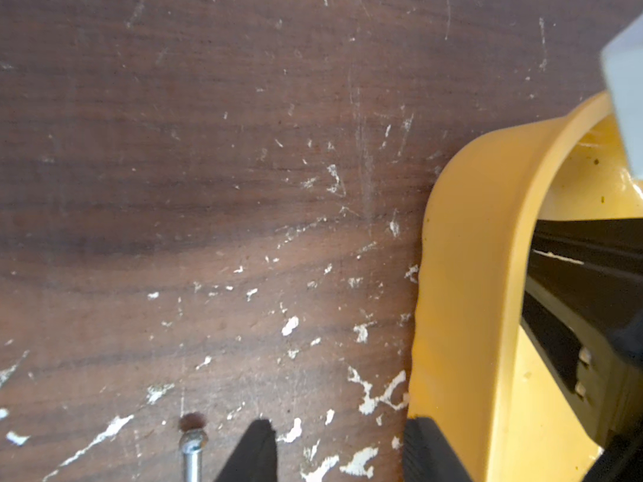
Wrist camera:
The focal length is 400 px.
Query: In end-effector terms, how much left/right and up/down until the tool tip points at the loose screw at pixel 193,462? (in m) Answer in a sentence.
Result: To aim the arm at the loose screw at pixel 193,462, jog it 0.053 metres left and 0.056 metres down.
